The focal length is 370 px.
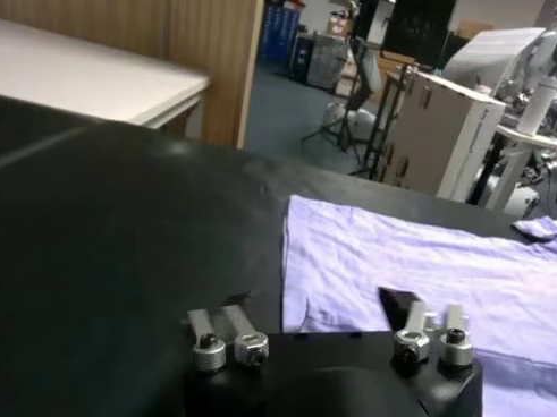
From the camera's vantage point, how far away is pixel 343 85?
216.84 inches

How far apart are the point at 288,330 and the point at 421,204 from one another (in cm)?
31.8

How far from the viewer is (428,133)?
140.8 centimetres

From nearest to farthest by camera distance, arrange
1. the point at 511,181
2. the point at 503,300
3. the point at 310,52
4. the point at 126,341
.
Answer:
the point at 126,341 → the point at 503,300 → the point at 511,181 → the point at 310,52

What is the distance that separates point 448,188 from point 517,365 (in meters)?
1.092

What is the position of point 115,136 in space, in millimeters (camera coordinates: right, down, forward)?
(-208, -92, 493)

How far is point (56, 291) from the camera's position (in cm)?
24.9

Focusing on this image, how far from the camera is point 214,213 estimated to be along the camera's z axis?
37.5 cm

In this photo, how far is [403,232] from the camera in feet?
1.352

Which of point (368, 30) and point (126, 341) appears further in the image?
point (368, 30)

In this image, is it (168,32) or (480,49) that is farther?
(480,49)

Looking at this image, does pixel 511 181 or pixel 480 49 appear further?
pixel 480 49

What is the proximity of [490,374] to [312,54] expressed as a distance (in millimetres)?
6424

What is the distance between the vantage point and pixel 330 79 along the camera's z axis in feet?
19.334

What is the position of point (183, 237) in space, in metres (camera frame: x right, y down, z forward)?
(-0.082, 0.025, 0.329)

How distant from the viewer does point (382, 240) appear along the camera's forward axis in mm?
387

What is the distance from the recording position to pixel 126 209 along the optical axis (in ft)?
1.151

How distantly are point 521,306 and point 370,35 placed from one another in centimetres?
292.8

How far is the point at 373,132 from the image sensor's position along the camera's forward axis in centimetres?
330.2

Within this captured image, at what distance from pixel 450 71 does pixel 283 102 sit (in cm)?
235.4

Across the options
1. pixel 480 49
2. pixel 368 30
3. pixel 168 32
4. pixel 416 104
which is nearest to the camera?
pixel 168 32

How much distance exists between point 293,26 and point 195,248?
278.12 inches

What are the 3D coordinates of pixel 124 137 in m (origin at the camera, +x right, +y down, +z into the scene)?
(-0.198, -0.091, 0.495)
